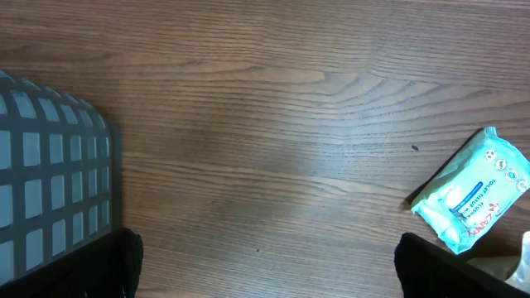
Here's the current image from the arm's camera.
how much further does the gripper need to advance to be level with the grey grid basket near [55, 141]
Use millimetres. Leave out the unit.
121
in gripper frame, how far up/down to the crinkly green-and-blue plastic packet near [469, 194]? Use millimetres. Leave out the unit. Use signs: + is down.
92
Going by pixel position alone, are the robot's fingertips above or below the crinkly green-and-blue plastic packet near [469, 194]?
below
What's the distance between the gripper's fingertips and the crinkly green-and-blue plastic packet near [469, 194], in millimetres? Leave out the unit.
281
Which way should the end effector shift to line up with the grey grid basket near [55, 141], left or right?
left
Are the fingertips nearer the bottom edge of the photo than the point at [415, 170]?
yes
